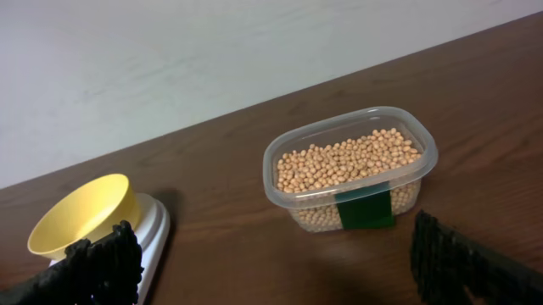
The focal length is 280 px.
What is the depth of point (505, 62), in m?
0.432
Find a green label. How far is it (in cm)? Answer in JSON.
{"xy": [366, 211], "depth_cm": 25.0}
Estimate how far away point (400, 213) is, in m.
0.265
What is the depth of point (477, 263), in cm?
6.4
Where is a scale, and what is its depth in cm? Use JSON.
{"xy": [151, 231], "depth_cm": 33.1}
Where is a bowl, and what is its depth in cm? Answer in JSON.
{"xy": [100, 204], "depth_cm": 36.8}
